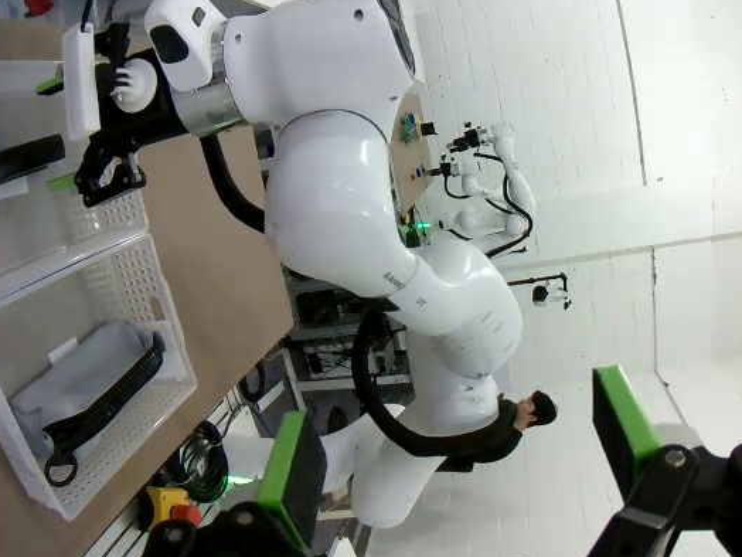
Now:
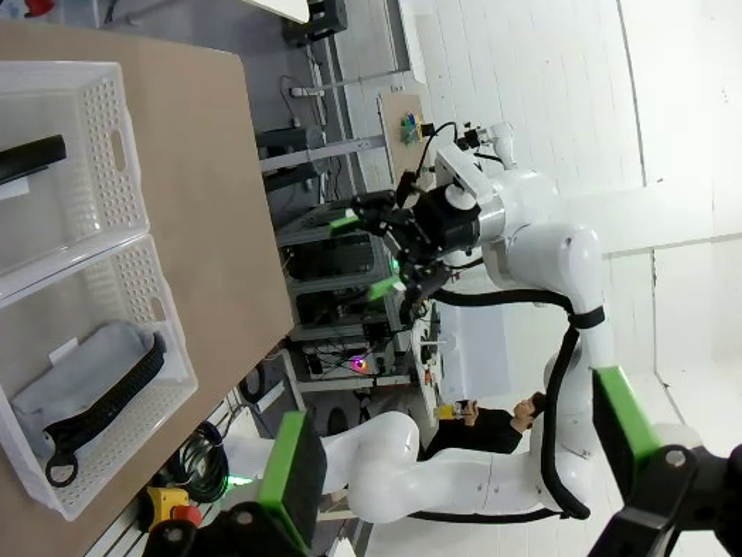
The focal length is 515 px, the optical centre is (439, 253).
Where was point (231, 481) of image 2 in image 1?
[231, 480]
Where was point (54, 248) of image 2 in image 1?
[53, 248]
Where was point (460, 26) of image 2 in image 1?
[460, 25]
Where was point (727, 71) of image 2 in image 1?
[726, 70]
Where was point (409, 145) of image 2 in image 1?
[409, 144]
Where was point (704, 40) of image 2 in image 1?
[704, 39]
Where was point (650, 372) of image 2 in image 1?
[650, 371]
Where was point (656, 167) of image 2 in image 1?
[656, 166]
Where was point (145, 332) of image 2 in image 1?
[144, 331]
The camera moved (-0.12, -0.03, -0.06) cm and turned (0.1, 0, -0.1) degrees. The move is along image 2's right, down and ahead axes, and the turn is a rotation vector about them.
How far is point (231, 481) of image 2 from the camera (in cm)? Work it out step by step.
Match in image 1: (231, 480)
Lens distortion: too large to triangulate
Depth: about 88.6 cm
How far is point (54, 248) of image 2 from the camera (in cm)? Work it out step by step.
Match in image 1: (53, 248)
Lens distortion: too large to triangulate
Depth: about 46.7 cm
